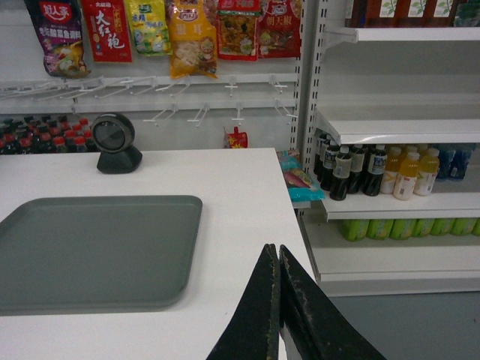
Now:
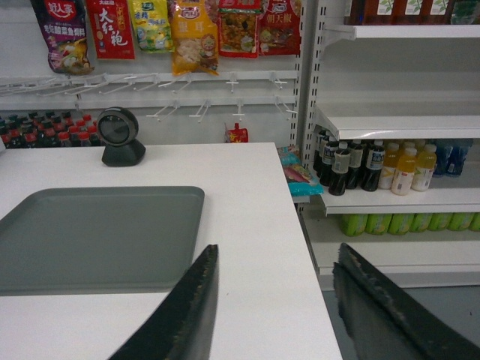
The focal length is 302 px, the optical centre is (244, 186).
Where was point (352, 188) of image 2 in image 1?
[354, 193]
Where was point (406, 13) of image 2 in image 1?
[409, 15]
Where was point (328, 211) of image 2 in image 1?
[329, 217]
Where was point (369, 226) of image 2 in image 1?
[370, 231]
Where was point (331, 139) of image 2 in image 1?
[332, 143]
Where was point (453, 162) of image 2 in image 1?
[456, 166]
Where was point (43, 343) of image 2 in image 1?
out of view
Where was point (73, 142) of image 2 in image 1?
[69, 147]
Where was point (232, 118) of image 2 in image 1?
[231, 122]
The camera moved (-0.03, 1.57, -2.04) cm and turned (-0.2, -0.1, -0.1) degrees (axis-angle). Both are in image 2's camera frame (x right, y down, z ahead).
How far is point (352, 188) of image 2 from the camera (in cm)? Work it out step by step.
In image 1: (354, 193)
Lens distortion: small
With the camera's turn undone = (354, 193) rotated by (0.2, 0.1, 0.1) degrees = (355, 192)
Shift in y = 192 − 188 = 4 px, too small to triangulate
Depth by eye ≈ 118.7 cm
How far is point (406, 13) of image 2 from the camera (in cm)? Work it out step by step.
In image 1: (409, 15)
Lens distortion: small
With the camera's turn undone = (409, 15) rotated by (0.2, 0.1, 0.1) degrees = (410, 14)
Shift in x = 410 − 406 = 4 px, too small to triangulate
Depth by eye ≈ 90.5 cm
